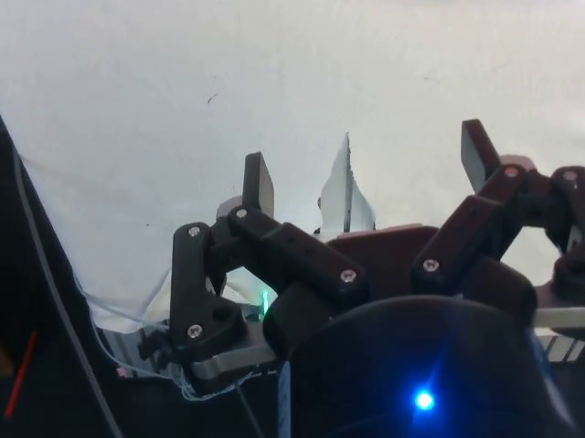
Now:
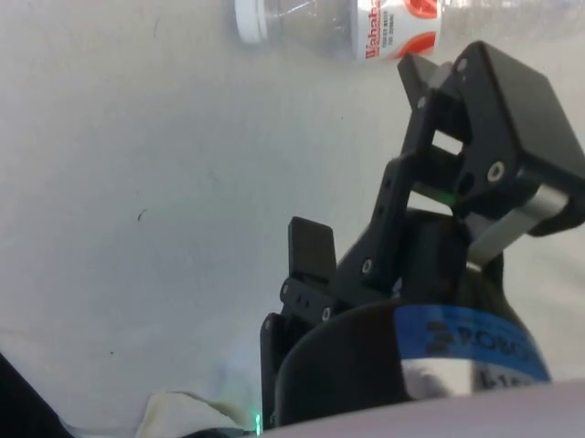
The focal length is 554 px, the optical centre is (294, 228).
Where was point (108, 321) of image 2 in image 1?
[154, 194]
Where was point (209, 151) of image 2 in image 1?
[283, 49]
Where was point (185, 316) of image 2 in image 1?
[220, 197]
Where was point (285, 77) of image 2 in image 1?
out of view
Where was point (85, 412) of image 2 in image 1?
[107, 281]
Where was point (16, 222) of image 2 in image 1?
[103, 89]
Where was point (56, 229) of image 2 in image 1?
[135, 101]
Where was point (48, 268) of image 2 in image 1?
[117, 137]
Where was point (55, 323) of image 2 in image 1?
[107, 190]
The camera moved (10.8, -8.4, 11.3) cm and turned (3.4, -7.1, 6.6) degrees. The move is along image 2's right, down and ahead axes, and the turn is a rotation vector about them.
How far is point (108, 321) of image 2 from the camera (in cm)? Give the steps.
In image 1: (154, 194)
Lens distortion: small
Without the rotation = (154, 194) rotated by (-3.4, 7.1, -6.6) degrees = (224, 239)
Disparity in x = 224 - 108 = 116 px
Pixels from centre = 224 - 294 = -70 px
Depth = (focal length * move right - pixels from centre * move ahead) / disparity = (554 * 10.8 - (-70) * 11.3) / 116 = (5983.2 - (-791)) / 116 = 6774.2 / 116 = 58.4 cm
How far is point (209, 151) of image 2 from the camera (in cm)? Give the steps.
In image 1: (283, 49)
Lens distortion: small
Without the rotation = (283, 49) rotated by (-3.4, 7.1, -6.6) degrees = (333, 83)
Disparity in x = 333 - 209 = 124 px
Pixels from centre = 333 - 294 = 39 px
Depth = (focal length * move right - pixels from centre * move ahead) / disparity = (554 * 10.8 - 39 * 11.3) / 124 = (5983.2 - 440.7) / 124 = 5542.5 / 124 = 44.7 cm
